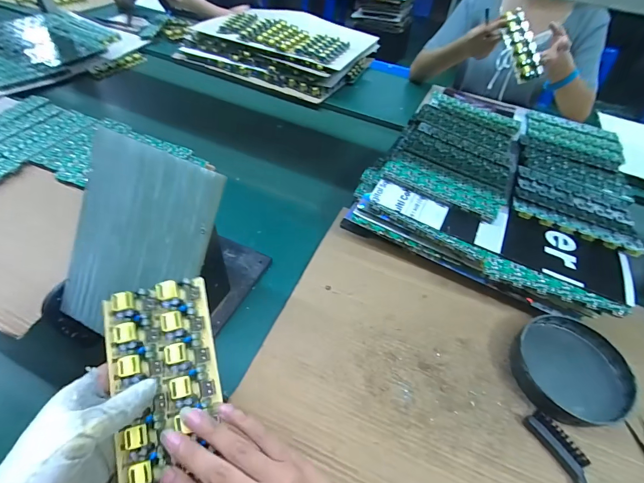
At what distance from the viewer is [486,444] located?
1.219ft

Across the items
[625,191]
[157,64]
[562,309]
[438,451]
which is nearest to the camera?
[438,451]

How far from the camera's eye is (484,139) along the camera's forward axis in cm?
63.2

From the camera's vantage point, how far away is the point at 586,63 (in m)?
0.903

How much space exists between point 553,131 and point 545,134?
23mm

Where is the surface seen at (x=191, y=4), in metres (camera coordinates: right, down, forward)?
(-0.451, -0.817, 1.165)

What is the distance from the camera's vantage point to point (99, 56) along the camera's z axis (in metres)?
1.018

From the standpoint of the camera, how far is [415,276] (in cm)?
51.6

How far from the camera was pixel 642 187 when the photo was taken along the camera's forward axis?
29.73 inches

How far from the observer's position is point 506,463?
360mm

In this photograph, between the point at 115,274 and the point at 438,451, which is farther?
the point at 115,274

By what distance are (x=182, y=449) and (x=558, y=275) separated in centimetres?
47.4

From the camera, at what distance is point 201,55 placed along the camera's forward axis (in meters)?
1.022

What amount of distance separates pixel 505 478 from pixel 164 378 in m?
0.370

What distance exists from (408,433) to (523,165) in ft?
1.656

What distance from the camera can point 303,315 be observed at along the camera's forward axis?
46.1 centimetres

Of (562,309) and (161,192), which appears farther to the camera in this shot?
(562,309)

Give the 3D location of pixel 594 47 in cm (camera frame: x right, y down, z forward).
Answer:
(71.2, -50.5, 88.1)

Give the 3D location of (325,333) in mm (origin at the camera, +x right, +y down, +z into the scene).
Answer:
(4, 127, 446)

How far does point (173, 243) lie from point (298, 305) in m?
0.188

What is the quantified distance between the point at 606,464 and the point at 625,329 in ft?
0.611

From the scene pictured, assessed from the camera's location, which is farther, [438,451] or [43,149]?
[43,149]

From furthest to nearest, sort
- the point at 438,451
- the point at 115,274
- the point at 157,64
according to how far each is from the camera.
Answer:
the point at 157,64 → the point at 115,274 → the point at 438,451
